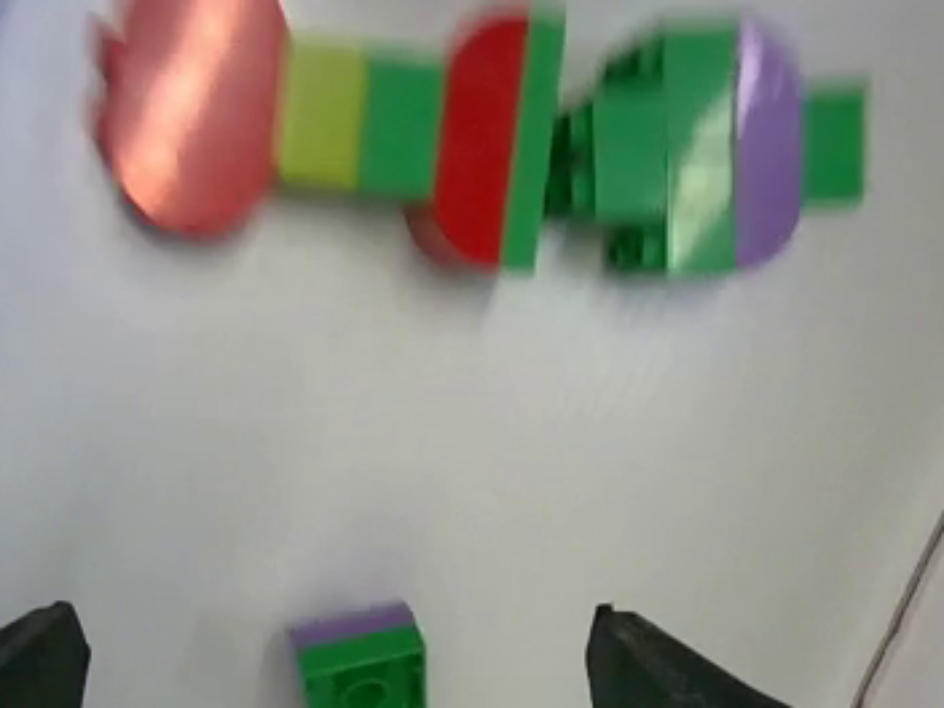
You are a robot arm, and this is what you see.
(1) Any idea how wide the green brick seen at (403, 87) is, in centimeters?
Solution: 1.8 cm
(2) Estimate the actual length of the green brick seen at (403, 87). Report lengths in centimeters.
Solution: 3.4 cm
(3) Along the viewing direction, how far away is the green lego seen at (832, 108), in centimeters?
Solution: 27.2 cm
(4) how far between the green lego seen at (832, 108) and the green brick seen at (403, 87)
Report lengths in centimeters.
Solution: 11.5 cm
